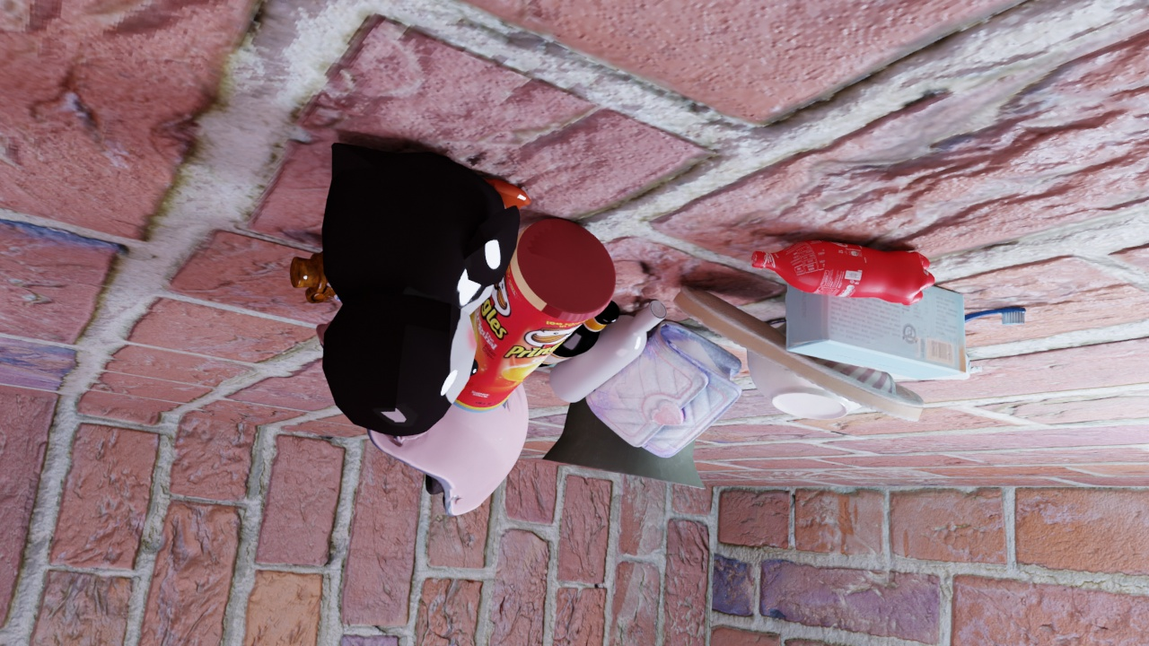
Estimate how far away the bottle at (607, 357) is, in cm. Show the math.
Edge pixels: (554, 393), (665, 309)
Actual span across the view: about 15.5 cm
Span in pixels = sqrt((665 - 554)^2 + (393 - 309)^2) = 139 px
Focal length: about 820 px
Distance = focal length * actual span / span in pixels = 820 * 15.5 / 139 = 91.4 cm
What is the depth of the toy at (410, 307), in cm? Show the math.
Edge pixels: (421, 152), (421, 433)
Actual span across the view: about 19.1 cm
Span in pixels = 433 - 152 = 281 px
Distance = focal length * actual span / span in pixels = 820 * 19.1 / 281 = 55.7 cm
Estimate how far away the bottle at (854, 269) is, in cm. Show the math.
Edge pixels: (751, 259), (935, 281)
Actual span across the view: about 14.5 cm
Span in pixels = sqrt((935 - 751)^2 + (281 - 259)^2) = 185 px
Distance = focal length * actual span / span in pixels = 820 * 14.5 / 185 = 64.3 cm
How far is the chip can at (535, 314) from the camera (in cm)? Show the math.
Edge pixels: (584, 227), (479, 411)
Actual span across the view: about 18.3 cm
Span in pixels = sqrt((584 - 479)^2 + (411 - 227)^2) = 212 px
Distance = focal length * actual span / span in pixels = 820 * 18.3 / 212 = 70.8 cm
